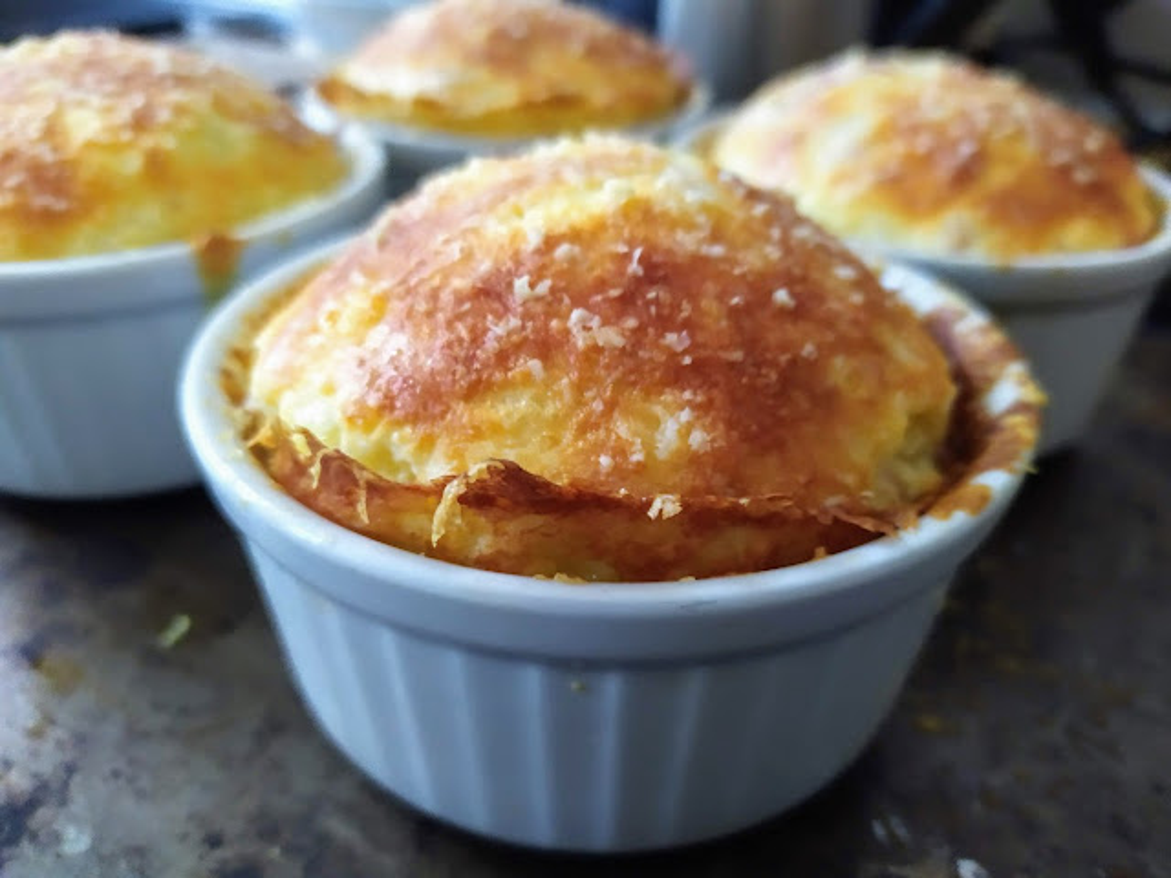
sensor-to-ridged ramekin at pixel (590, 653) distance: 17 cm
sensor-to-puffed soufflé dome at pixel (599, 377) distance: 19 cm
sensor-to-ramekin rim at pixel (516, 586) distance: 17 cm
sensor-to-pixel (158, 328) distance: 25 cm
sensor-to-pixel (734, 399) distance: 18 cm
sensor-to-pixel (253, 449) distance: 19 cm
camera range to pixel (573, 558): 18 cm
